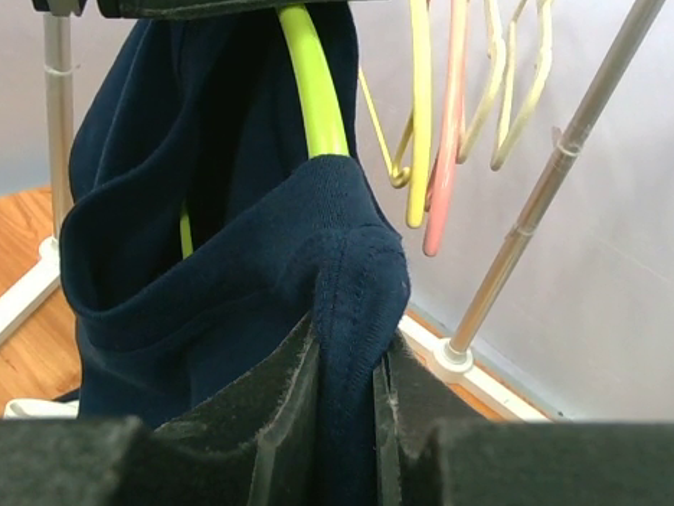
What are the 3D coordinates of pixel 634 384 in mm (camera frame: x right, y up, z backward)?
(375, -165, -679)

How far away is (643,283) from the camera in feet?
2.081

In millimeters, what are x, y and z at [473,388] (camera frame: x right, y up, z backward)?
(178, -176, -720)

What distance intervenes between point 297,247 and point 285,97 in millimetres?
75

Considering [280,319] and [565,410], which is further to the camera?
[565,410]

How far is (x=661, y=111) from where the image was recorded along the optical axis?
1.859 feet

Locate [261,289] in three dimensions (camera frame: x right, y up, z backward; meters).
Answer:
(-0.021, -0.010, -0.159)

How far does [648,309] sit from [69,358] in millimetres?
656

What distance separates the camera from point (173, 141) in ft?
0.659

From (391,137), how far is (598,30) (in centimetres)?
30.5

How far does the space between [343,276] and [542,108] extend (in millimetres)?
605

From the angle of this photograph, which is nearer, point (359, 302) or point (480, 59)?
point (359, 302)

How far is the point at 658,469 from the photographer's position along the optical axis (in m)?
0.031

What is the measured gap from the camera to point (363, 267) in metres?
0.119

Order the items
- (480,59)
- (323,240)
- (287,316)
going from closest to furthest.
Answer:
(323,240), (287,316), (480,59)

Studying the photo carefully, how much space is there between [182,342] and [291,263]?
7.3 centimetres

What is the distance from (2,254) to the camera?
70.5 cm

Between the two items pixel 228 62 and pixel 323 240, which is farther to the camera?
pixel 228 62

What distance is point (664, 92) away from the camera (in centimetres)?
55.9

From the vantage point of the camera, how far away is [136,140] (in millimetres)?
211

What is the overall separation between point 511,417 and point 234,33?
0.634 m

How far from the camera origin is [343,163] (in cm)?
13.6

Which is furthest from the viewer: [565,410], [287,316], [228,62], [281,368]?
[565,410]
